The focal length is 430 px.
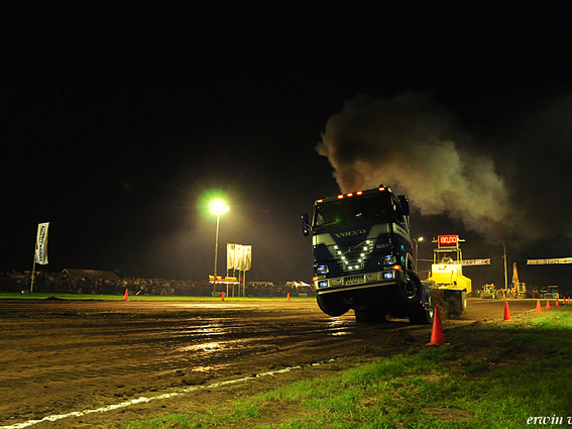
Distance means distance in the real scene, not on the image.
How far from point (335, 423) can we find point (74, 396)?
105 inches

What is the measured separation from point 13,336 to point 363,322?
9.97 metres

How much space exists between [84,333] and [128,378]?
14.9ft

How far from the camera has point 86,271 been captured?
219 feet

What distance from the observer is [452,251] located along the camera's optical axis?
78.6 ft

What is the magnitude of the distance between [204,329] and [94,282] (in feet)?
110

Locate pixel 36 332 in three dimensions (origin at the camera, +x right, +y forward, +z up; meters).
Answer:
(-5.10, 8.89, -2.42)

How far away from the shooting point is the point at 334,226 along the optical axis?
12.1m

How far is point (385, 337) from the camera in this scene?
33.3 feet

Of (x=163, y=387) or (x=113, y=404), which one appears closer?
(x=113, y=404)

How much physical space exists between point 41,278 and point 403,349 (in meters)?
35.6

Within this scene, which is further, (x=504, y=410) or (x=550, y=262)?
(x=550, y=262)

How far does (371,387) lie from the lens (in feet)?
15.5

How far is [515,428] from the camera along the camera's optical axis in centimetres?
328

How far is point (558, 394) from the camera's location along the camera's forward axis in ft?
13.7

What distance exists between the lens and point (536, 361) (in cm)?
624

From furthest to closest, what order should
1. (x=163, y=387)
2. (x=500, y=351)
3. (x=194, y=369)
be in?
(x=500, y=351) → (x=194, y=369) → (x=163, y=387)

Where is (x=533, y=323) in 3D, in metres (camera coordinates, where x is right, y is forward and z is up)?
(7.93, 13.92, -3.50)

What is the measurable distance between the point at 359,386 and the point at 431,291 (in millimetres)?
10086

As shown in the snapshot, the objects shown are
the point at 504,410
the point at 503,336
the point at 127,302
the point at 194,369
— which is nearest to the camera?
the point at 504,410

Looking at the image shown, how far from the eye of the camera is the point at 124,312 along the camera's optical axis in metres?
15.9

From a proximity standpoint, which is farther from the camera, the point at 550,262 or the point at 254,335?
the point at 550,262

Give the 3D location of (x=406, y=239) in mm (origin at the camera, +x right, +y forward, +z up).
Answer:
(3367, 12167, -712)
